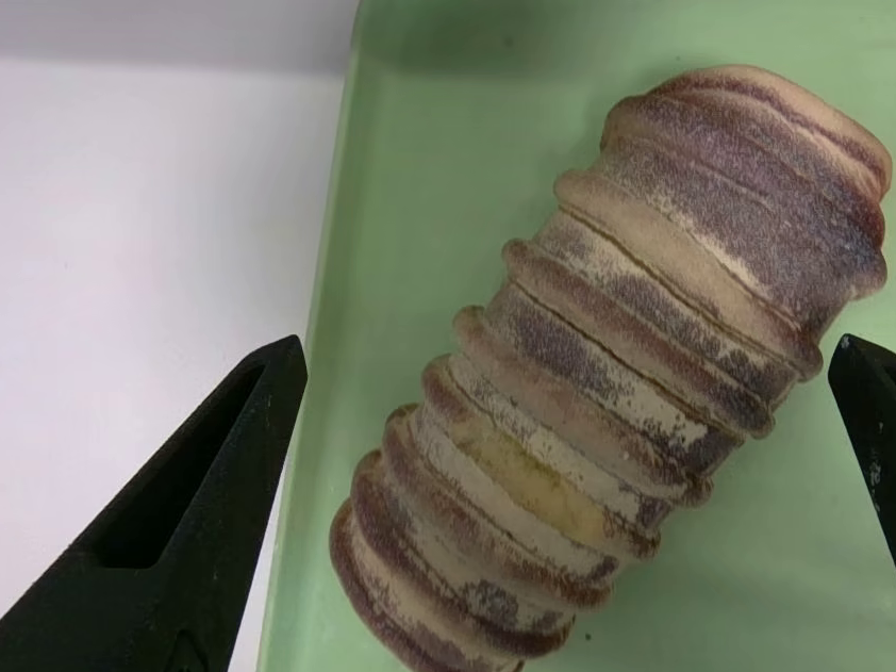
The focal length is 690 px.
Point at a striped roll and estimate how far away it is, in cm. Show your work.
Pixel: (608, 373)
Endpoints: (392, 653), (823, 101)
Size in pixels = sqrt((823 - 392)^2 + (653 - 101)^2) = 700 px
Real size ≈ 14.9 cm
Depth = focal length * real size / size in pixels = 690 * 14.9 / 700 = 14.7 cm
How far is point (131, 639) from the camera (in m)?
0.065
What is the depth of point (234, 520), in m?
0.089
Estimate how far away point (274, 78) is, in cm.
21.0
